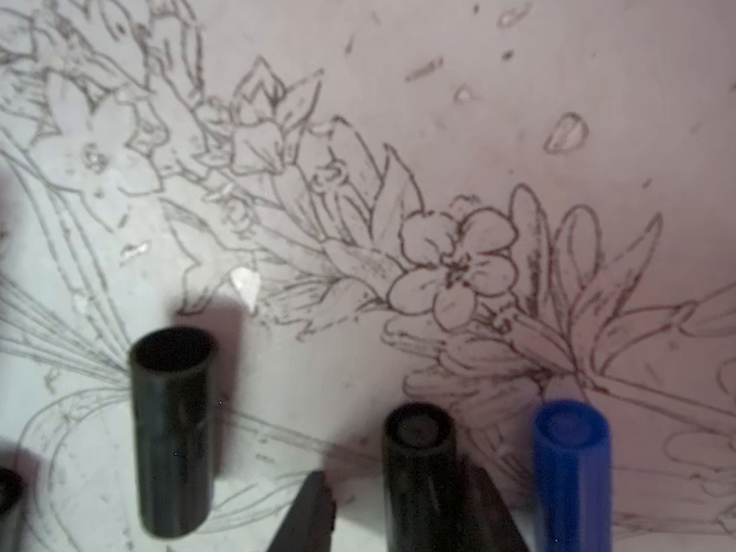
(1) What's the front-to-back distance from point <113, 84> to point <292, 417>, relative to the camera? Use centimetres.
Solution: around 2.1 cm
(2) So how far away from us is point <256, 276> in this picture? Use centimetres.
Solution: around 8.6 cm
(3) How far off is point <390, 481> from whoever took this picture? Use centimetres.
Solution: around 8.8 cm
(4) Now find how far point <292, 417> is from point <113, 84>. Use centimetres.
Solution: around 6.2 cm
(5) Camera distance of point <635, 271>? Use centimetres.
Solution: around 7.9 cm
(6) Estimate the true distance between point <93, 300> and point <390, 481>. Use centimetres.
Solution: around 6.1 cm
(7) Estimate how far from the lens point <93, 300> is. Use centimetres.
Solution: around 9.1 cm
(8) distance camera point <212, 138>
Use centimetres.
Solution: around 7.7 cm
